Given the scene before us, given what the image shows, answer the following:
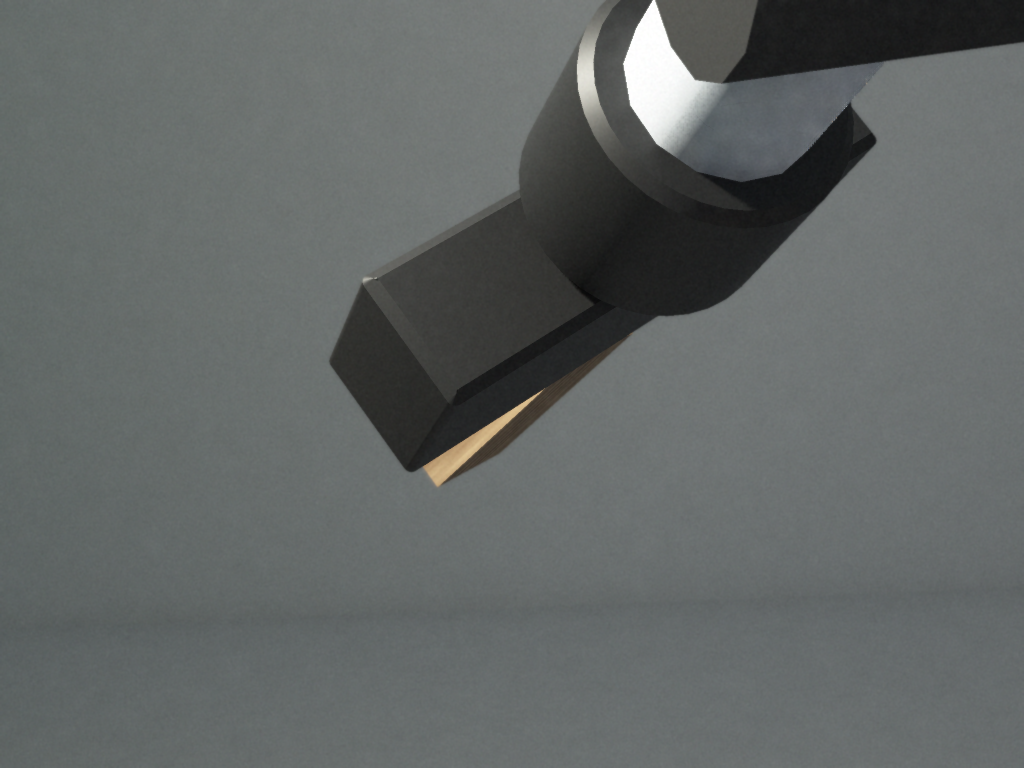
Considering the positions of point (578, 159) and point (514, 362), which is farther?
point (514, 362)

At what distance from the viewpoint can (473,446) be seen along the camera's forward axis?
20.67 inches

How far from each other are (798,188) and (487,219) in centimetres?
8.3

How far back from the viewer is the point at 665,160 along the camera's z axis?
1.152ft

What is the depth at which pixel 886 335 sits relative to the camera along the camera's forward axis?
3059 mm

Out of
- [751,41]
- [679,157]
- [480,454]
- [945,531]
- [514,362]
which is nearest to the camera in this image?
[751,41]

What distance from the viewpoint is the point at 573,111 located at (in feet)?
1.179

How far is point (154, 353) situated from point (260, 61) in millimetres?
673

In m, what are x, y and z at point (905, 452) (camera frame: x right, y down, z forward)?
(0.793, 0.138, 3.117)

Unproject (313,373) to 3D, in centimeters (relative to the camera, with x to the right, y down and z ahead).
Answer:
(-42.0, -2.2, 327.4)

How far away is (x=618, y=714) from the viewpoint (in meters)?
2.821

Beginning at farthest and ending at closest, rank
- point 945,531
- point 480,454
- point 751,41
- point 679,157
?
point 945,531
point 480,454
point 679,157
point 751,41

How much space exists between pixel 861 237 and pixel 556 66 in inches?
26.84

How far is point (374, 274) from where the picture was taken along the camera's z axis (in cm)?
38.6

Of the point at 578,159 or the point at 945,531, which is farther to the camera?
the point at 945,531

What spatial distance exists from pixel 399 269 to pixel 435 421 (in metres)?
0.040

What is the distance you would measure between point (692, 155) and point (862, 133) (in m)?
0.112

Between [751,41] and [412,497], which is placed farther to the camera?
[412,497]

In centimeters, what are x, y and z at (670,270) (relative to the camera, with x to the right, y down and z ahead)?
(3.8, -2.7, 37.4)

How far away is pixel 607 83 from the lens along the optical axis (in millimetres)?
355

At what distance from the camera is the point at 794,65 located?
293mm

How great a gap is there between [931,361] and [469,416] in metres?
2.785

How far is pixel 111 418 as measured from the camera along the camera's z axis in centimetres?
337.8
